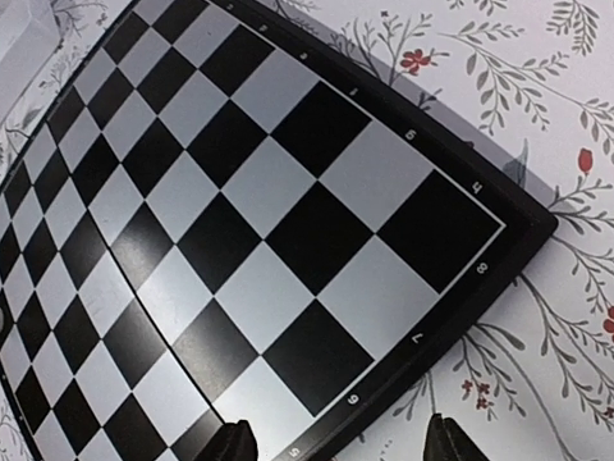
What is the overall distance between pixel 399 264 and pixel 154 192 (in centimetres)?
12.0

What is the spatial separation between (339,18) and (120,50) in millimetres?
138

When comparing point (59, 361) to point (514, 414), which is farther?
point (59, 361)

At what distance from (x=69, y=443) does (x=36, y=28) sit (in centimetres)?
30.5

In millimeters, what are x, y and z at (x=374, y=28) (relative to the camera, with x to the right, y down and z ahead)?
(31, -96, 191)

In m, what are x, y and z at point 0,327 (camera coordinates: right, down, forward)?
(-0.200, 0.064, 0.233)

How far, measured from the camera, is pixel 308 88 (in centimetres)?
17.7

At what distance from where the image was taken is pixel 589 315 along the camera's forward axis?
0.132 metres

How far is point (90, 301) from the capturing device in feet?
0.665

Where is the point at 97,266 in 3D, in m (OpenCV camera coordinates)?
(-0.107, 0.019, 0.205)

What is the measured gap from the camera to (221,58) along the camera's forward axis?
201mm

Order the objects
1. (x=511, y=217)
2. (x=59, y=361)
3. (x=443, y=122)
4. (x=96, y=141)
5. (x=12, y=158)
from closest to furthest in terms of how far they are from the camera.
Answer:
1. (x=511, y=217)
2. (x=443, y=122)
3. (x=59, y=361)
4. (x=96, y=141)
5. (x=12, y=158)

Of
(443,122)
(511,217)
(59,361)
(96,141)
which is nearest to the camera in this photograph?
(511,217)

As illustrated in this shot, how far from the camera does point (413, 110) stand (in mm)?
157

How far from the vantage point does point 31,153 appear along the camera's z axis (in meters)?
0.258

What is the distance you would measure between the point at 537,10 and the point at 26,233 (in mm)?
312

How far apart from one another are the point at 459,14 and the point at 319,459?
7.73 inches

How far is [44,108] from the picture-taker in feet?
0.962

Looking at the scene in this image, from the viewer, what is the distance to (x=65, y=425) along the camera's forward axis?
19.6 cm

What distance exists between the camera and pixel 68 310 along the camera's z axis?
209 millimetres

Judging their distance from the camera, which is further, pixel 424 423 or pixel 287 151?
pixel 287 151

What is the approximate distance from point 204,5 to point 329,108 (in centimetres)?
11.1

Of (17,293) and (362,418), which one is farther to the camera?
(17,293)
